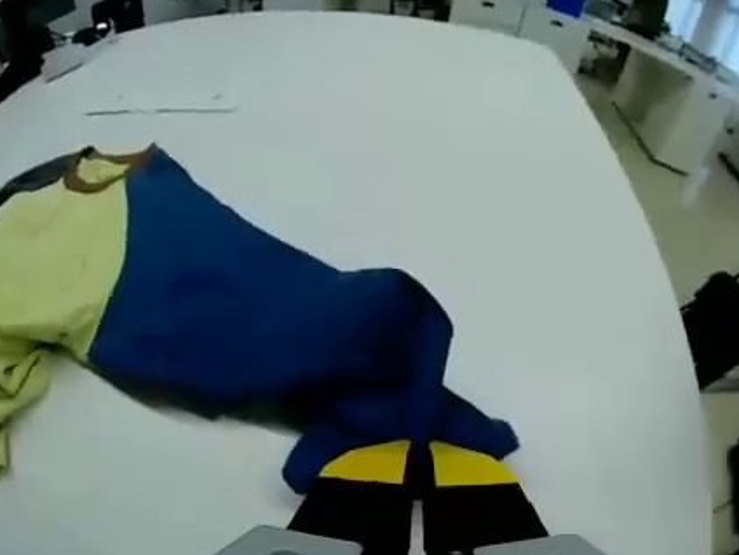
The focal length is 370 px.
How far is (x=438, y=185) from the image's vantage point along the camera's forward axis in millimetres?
311

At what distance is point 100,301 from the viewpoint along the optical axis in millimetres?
215

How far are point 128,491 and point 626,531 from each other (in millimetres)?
275

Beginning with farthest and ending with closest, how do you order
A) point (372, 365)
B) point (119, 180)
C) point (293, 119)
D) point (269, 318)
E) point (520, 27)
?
1. point (520, 27)
2. point (293, 119)
3. point (119, 180)
4. point (269, 318)
5. point (372, 365)

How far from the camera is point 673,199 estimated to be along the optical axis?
1704mm

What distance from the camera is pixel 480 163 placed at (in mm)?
341

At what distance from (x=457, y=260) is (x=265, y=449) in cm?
17.6

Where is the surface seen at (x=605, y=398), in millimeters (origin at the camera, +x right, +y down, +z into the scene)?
(145, 77, 188)

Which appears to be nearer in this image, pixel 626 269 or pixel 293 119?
pixel 626 269

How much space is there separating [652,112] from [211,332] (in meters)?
3.044

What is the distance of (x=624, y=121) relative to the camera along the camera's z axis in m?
2.343

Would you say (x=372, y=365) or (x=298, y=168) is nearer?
(x=372, y=365)

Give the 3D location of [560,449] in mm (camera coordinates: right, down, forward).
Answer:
(103, 97, 170)

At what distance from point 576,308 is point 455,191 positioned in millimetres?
143

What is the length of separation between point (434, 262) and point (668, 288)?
0.216 meters

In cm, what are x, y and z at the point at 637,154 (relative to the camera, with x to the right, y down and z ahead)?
(186.9, -88.0, 201.2)

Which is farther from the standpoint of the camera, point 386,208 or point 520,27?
point 520,27

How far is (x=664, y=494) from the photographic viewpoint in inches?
5.59

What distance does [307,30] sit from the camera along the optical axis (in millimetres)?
659

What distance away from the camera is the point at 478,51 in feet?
2.036

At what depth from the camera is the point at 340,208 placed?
287mm

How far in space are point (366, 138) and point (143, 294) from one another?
0.256 meters

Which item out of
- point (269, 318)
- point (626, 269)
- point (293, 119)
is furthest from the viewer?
point (293, 119)
